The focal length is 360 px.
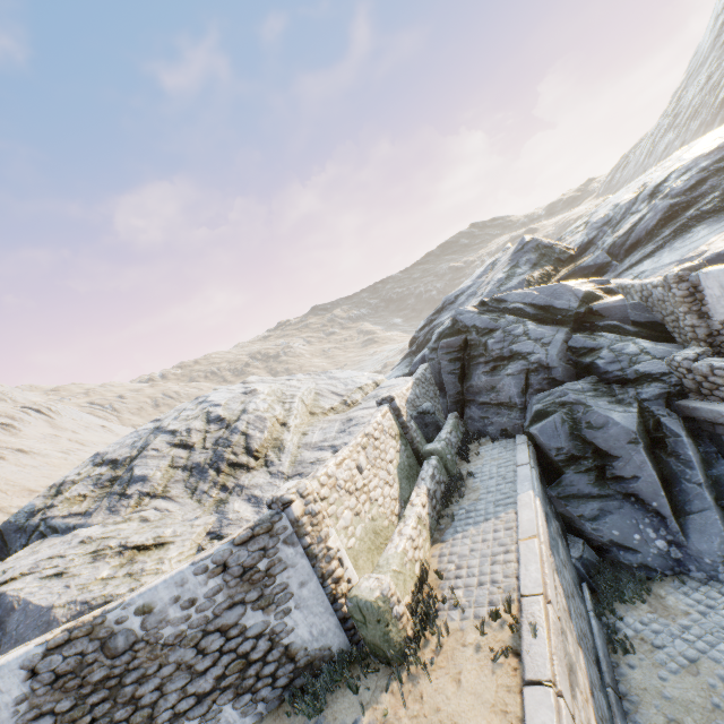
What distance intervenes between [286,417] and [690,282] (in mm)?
14496

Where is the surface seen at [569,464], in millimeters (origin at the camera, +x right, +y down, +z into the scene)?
(5981, 2950, 10430)

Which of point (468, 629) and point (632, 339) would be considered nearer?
point (468, 629)

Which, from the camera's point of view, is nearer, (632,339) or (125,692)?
(125,692)

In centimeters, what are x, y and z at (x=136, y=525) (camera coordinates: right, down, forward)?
(-667, 483, 1070)

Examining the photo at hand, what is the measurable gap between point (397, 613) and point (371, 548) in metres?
1.91

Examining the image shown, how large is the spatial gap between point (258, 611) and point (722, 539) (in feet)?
33.6

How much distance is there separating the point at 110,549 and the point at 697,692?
13002 mm

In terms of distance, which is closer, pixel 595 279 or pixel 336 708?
pixel 336 708

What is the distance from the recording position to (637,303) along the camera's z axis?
485 inches

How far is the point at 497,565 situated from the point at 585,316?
9.20m

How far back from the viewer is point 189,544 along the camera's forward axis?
31.8 feet

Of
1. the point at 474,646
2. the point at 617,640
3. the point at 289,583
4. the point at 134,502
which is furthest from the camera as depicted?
the point at 134,502

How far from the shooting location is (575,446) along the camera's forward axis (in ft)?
34.1

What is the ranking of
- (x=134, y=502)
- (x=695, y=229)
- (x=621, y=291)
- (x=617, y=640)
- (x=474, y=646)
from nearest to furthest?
(x=474, y=646) → (x=617, y=640) → (x=134, y=502) → (x=621, y=291) → (x=695, y=229)

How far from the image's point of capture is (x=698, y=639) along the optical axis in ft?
24.1

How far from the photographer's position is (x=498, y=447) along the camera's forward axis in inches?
480

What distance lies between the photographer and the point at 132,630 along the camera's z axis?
604 centimetres

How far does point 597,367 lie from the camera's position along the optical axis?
11.0m

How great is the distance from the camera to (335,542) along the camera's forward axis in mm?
6887

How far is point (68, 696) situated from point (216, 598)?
2.60 m

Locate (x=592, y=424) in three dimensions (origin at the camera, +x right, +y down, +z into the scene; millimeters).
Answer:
(6469, 1764, 10172)

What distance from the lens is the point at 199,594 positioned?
6.24 m
